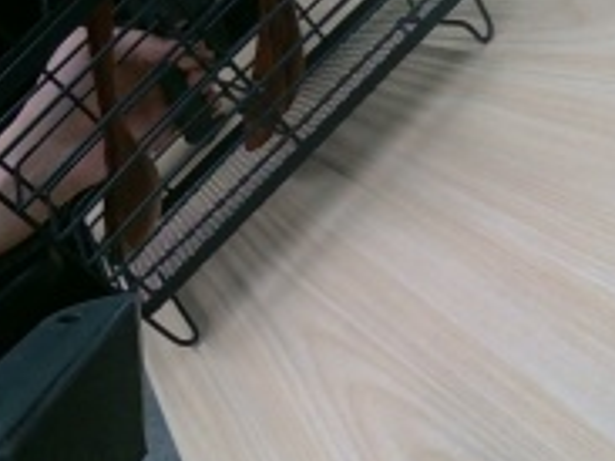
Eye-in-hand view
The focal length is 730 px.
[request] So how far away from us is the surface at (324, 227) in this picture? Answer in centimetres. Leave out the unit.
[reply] 32.4
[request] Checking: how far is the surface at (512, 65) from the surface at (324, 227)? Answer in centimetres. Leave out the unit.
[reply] 10.5
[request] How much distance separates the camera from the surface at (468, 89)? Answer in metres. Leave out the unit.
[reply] 0.321
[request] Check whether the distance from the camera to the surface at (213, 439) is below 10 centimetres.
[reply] No
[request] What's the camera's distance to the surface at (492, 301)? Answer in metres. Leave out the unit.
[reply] 0.224
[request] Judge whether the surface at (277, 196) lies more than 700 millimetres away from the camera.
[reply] No
